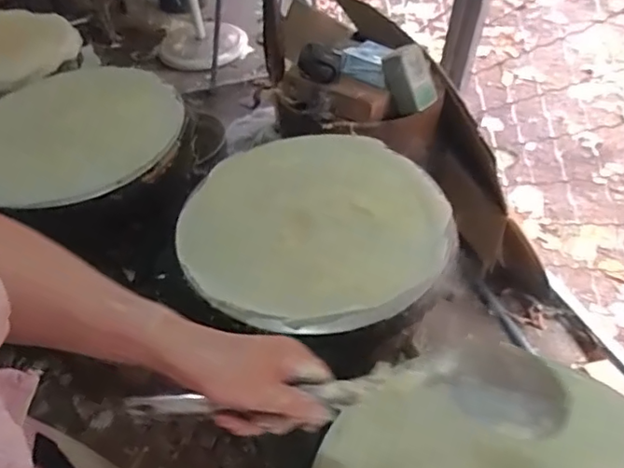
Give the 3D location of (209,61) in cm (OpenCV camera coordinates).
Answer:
(-47.0, -78.8, 262.0)

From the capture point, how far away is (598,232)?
1.915m

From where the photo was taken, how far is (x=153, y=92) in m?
1.043

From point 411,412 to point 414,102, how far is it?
0.721 metres

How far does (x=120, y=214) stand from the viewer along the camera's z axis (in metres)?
0.923

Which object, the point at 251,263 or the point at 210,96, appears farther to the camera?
the point at 210,96

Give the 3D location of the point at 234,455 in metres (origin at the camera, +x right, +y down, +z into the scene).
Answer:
(-0.180, 0.515, 1.330)

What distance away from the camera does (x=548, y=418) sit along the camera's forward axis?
0.460m

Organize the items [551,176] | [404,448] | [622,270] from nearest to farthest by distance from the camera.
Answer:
[404,448], [622,270], [551,176]

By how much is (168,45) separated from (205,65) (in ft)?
0.926

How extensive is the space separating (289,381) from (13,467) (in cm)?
19.9

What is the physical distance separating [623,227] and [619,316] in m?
0.415

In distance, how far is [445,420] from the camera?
0.578 m

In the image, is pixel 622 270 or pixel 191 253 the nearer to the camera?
pixel 191 253

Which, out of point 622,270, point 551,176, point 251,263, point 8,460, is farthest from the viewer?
point 551,176

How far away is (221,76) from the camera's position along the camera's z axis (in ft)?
8.547

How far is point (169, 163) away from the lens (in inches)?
36.97

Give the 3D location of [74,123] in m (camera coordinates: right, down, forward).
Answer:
(-0.433, -0.201, 1.042)

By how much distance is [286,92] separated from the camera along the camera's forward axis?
124.8cm

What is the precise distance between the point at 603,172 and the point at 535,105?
46.8cm

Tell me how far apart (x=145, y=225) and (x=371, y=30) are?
33.45 inches

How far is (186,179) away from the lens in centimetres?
101.5

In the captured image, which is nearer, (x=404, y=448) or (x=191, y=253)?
(x=404, y=448)
